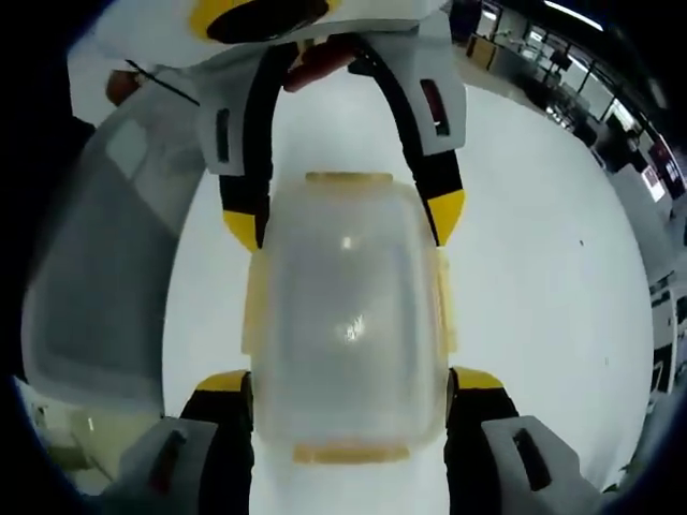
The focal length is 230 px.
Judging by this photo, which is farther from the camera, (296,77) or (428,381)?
(428,381)

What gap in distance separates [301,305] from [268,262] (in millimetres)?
44

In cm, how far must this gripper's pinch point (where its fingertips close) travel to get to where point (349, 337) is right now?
3.1

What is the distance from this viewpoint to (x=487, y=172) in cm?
26.2

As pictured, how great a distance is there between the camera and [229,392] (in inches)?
2.91

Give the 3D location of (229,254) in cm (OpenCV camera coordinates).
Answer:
(-12.0, -1.0, 20.8)

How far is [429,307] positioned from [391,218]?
82 mm

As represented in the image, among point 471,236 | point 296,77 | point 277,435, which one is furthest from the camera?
point 471,236

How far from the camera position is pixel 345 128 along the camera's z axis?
28.2 centimetres

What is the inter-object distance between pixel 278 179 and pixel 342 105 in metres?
0.192

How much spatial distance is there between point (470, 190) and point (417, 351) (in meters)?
0.209

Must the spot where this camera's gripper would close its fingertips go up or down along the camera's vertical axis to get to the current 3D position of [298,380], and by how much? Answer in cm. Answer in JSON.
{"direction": "down", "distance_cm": 2.7}

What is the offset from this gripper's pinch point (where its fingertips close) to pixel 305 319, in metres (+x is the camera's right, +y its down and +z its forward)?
(-0.042, -0.016, 0.034)

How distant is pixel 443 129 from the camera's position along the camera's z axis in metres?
0.081

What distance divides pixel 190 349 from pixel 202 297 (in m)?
0.054

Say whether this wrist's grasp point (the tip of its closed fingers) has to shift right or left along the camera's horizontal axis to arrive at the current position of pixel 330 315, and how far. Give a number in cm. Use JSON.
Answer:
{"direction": "left", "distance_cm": 2.4}

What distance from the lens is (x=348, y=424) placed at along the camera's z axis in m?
0.132

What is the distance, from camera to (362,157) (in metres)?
0.258

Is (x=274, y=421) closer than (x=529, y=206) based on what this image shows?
Yes

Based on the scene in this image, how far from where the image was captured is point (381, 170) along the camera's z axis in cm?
25.0

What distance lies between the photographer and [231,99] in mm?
68

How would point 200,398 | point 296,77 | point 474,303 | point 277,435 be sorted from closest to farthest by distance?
point 200,398 < point 296,77 < point 277,435 < point 474,303

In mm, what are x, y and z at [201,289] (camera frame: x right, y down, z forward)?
(-147, 24, 194)

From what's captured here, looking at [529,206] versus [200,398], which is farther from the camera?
[529,206]

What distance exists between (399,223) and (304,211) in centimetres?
8.3

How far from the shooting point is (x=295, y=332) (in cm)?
15.7

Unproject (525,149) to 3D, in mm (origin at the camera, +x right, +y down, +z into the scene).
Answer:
(352, -228, 303)
